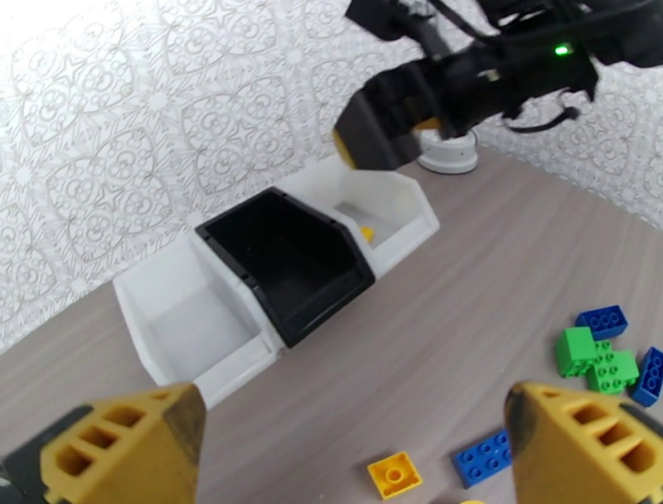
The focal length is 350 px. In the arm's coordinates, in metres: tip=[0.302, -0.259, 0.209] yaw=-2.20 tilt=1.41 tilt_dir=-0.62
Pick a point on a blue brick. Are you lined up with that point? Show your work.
Blue brick: at (484, 459)
Spot straight below the gripper: below the picture
Gap right in the picture ~ 0.093 m
Gap up in the picture ~ 0.025 m
Picture right, in the arm's axes = (cos(yaw), sin(yaw)) = (cos(-2.20), sin(-2.20)) = (-0.589, -0.808)
Picture up, in the arm's axes = (-sin(yaw), cos(yaw)) = (0.808, -0.589)
Move = gap right * picture right + gap up * picture up = 0.093 * (-0.589, -0.808) + 0.025 * (0.808, -0.589) = (-0.035, -0.090) m
Goal = tip + move = (0.302, -0.259) + (-0.035, -0.090) = (0.267, -0.349) m
Length of the move = sqrt((-0.035)**2 + (-0.090)**2) = 0.097 m
Lined up (within 0.02 m)? 0.097 >= 0.02, so no
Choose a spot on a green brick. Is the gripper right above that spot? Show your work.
Green brick: at (576, 354)
Spot straight below the gripper: below the picture
Gap right in the picture ~ 0.204 m
Gap up in the picture ~ 0.097 m
Picture right, in the arm's axes = (cos(yaw), sin(yaw)) = (cos(-2.20), sin(-2.20)) = (-0.589, -0.808)
Picture up, in the arm's axes = (-sin(yaw), cos(yaw)) = (0.808, -0.589)
Move = gap right * picture right + gap up * picture up = 0.204 * (-0.589, -0.808) + 0.097 * (0.808, -0.589) = (-0.042, -0.222) m
Goal = tip + move = (0.302, -0.259) + (-0.042, -0.222) = (0.260, -0.481) m
Length of the move = sqrt((-0.042)**2 + (-0.222)**2) = 0.226 m
Lined up (within 0.02 m)? 0.226 >= 0.02, so no
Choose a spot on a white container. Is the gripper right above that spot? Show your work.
White container: at (199, 326)
Spot straight below the gripper: below the picture
Gap right in the picture ~ -0.189 m
Gap up in the picture ~ 0.193 m
Picture right, in the arm's axes = (cos(yaw), sin(yaw)) = (cos(-2.20), sin(-2.20)) = (-0.589, -0.808)
Picture up, in the arm's axes = (-sin(yaw), cos(yaw)) = (0.808, -0.589)
Move = gap right * picture right + gap up * picture up = -0.189 * (-0.589, -0.808) + 0.193 * (0.808, -0.589) = (0.267, 0.039) m
Goal = tip + move = (0.302, -0.259) + (0.267, 0.039) = (0.569, -0.220) m
Length of the move = sqrt(0.267**2 + 0.039**2) = 0.270 m
Lined up (within 0.02 m)? 0.270 >= 0.02, so no
